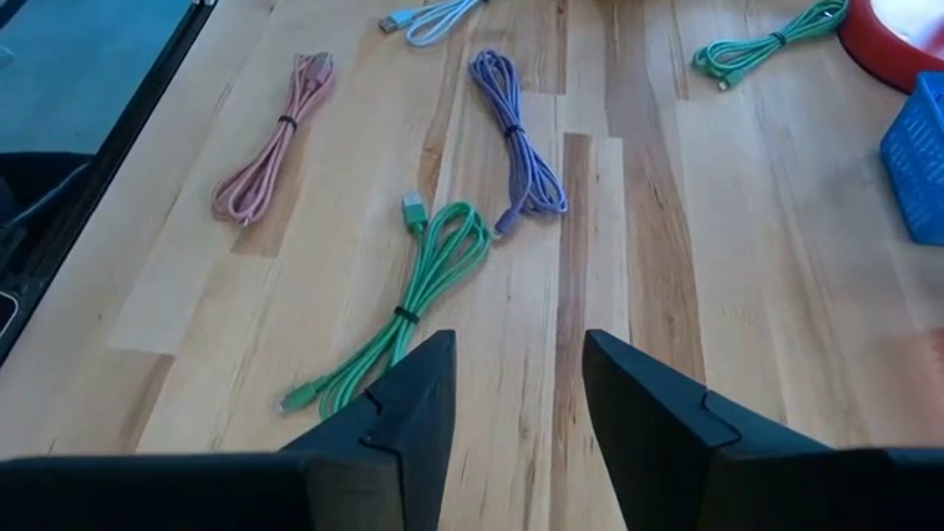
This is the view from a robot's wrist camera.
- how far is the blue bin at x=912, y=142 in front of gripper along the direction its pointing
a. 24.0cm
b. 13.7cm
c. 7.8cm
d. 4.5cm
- a
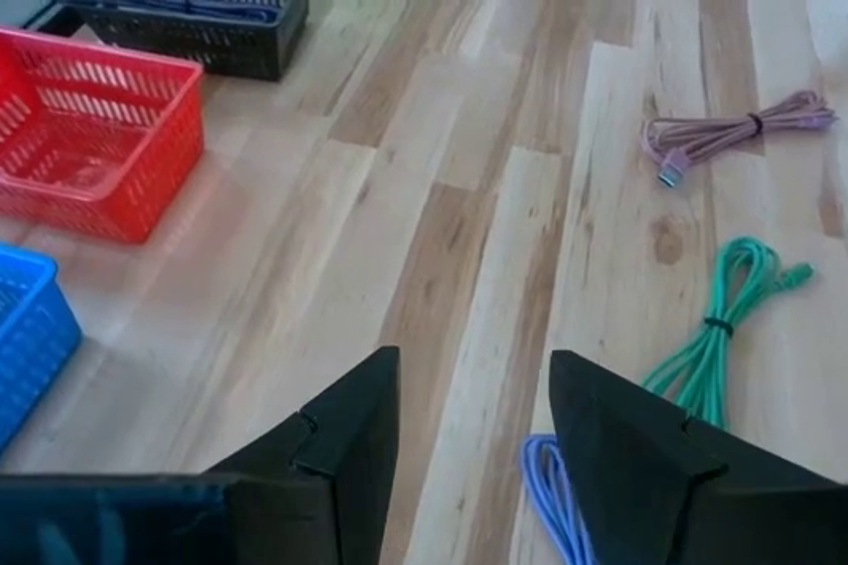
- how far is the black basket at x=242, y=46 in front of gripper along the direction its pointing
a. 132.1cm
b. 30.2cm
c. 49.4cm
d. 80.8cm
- b
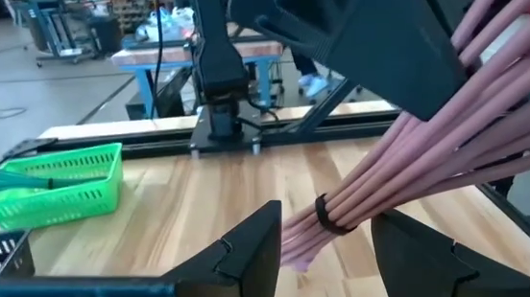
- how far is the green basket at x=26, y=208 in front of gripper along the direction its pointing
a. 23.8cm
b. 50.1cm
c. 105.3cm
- a
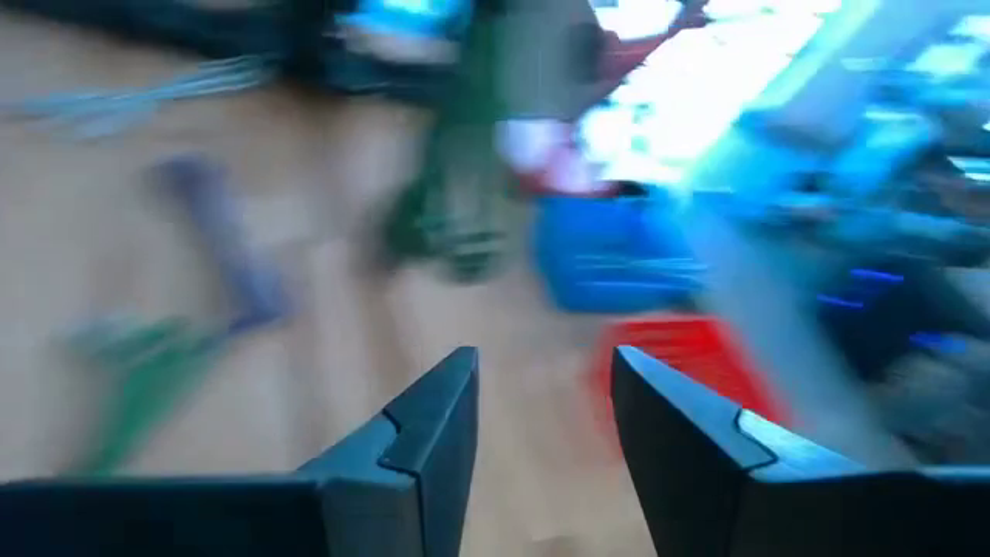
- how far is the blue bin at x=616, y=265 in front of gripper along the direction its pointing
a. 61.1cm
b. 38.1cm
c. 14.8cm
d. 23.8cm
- b
